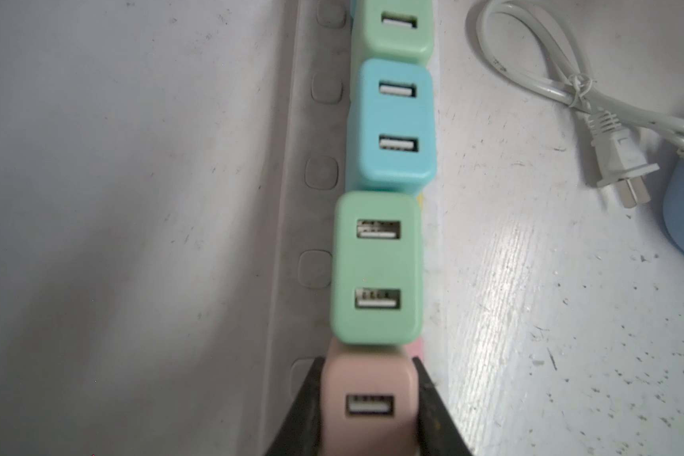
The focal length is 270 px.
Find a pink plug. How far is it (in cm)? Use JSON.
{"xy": [368, 405], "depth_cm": 6.9}
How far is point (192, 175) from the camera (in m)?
0.15
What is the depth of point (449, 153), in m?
0.17
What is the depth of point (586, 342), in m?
0.15
